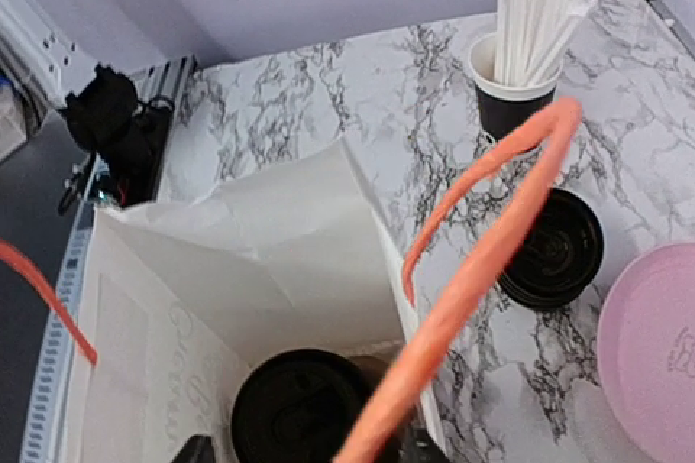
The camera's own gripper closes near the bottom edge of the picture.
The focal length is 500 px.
1. By how much should the gripper move forward to bring its tips level with the pink plate at [687, 350]?
0.165 meters
2. Find the left/right offset of the white paper bag at [239, 277] relative to the tips of the gripper.
left: 0.031 meters
3. Is the pink plate at [687, 350] leftward or rightward of the gripper?
right
4. how far ahead along the gripper direction is the white paper bag at [239, 277]
0.135 meters
